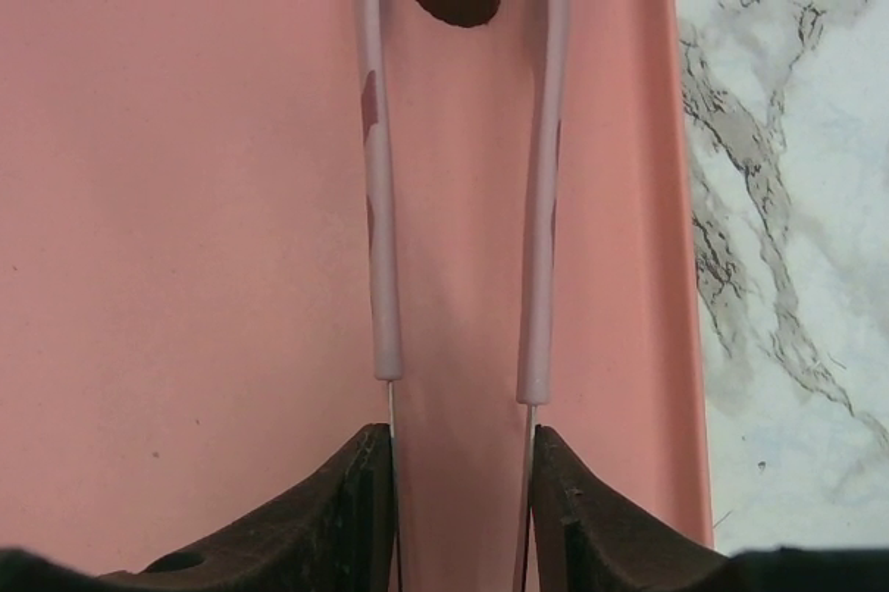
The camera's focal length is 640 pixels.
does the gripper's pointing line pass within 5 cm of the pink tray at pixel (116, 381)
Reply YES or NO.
NO
